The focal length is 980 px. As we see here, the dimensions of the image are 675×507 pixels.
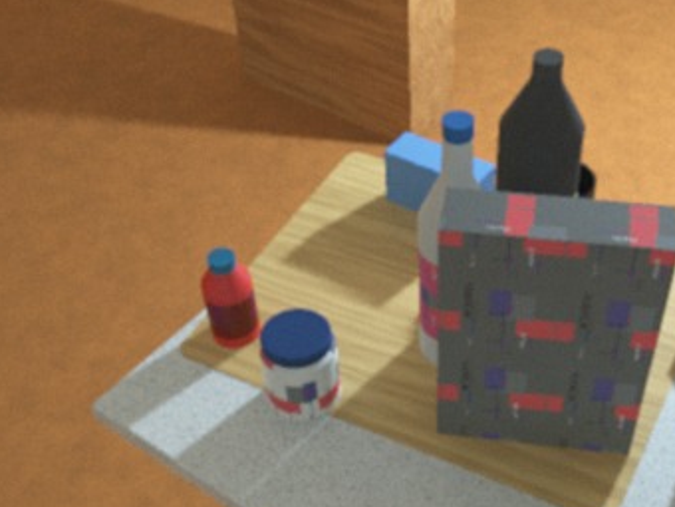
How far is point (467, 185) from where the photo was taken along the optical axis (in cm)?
93.4

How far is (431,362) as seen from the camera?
1.08m

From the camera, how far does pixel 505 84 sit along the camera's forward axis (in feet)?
8.62

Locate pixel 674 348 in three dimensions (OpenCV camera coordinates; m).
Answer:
(0.376, 0.106, 1.073)

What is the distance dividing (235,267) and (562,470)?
1.330 ft

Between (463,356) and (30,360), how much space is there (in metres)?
1.32

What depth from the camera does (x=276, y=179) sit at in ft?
7.84

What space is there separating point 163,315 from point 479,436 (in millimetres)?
1195

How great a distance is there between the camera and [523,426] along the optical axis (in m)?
0.97

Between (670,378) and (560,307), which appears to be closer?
(560,307)

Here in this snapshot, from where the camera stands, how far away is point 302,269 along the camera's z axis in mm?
1209

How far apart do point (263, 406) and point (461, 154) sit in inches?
13.92

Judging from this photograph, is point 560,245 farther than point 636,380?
No

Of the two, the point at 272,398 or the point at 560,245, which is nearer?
the point at 560,245

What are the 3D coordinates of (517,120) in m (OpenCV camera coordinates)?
(0.178, -0.132, 0.978)

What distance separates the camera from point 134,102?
266.9cm

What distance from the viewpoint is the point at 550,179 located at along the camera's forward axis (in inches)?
39.17
